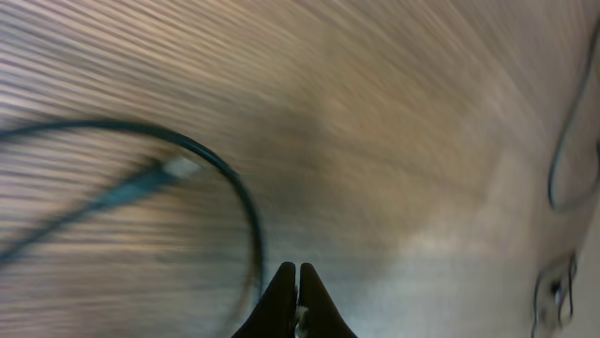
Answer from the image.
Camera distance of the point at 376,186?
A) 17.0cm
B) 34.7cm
A) 17.0cm

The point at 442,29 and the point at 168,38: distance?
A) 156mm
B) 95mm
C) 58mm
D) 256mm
A) 156mm

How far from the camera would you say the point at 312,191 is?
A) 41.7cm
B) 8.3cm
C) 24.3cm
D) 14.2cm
D) 14.2cm

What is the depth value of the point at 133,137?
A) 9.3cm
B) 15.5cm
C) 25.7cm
A) 9.3cm

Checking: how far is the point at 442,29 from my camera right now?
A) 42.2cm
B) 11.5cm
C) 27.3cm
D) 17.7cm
D) 17.7cm

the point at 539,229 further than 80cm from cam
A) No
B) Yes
A) No

